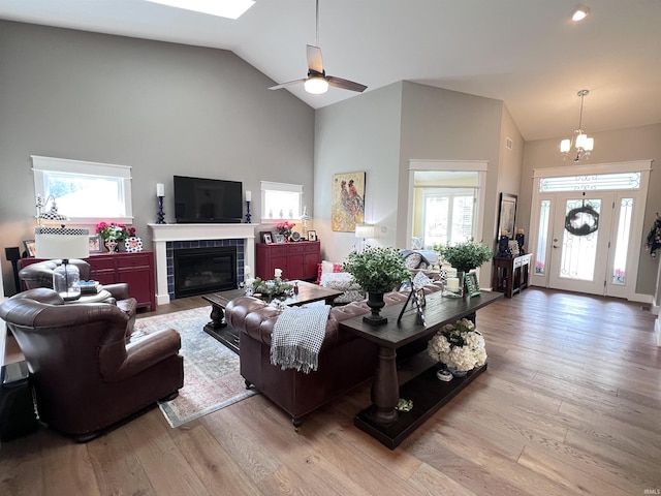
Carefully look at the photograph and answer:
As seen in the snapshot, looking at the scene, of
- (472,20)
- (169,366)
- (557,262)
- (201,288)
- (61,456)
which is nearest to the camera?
(61,456)

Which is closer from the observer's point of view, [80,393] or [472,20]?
[80,393]

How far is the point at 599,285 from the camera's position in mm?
6297

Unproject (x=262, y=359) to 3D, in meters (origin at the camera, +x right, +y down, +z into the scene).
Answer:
(-0.53, 0.87, 2.44)

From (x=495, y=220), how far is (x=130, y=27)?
677cm

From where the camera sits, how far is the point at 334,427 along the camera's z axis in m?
2.24

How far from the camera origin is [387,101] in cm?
576

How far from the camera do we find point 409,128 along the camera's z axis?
560cm

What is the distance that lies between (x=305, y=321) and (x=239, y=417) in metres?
0.95

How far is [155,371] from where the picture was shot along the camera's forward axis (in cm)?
237

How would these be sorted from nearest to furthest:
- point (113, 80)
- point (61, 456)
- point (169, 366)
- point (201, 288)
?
point (61, 456), point (169, 366), point (113, 80), point (201, 288)

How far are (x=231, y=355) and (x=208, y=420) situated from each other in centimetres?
102

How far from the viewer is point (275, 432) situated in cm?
217

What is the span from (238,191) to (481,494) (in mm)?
5709

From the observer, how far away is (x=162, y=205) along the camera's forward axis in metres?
5.27

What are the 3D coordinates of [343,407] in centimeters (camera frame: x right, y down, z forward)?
(10, 127, 247)

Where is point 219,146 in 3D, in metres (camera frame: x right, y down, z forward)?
(-2.10, -1.92, 5.89)

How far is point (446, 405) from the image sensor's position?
2.52 metres

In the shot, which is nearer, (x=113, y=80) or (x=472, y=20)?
(x=472, y=20)

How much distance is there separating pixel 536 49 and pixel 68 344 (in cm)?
594

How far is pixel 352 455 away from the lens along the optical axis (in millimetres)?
1980

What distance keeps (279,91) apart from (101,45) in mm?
3083
